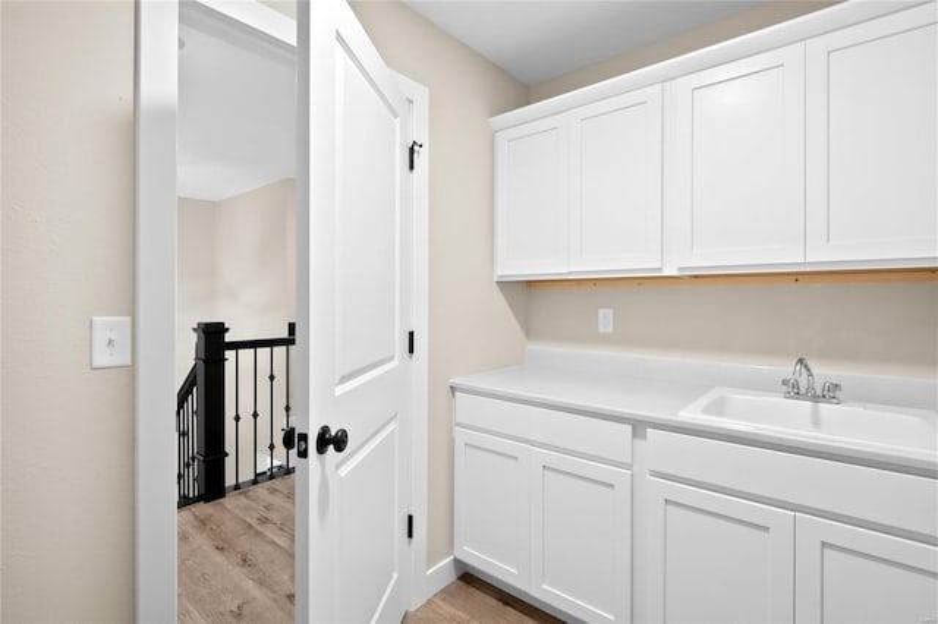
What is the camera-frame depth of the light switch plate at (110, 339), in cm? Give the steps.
Edges: (110, 316), (110, 368)
Real size across the line of sight ≈ 11.8 cm
Apparent size = 368 − 316 = 52 px
Focal length ≈ 460 px
Depth = focal length × real size ÷ apparent size = 460 × 11.8 ÷ 52 = 104.4 cm
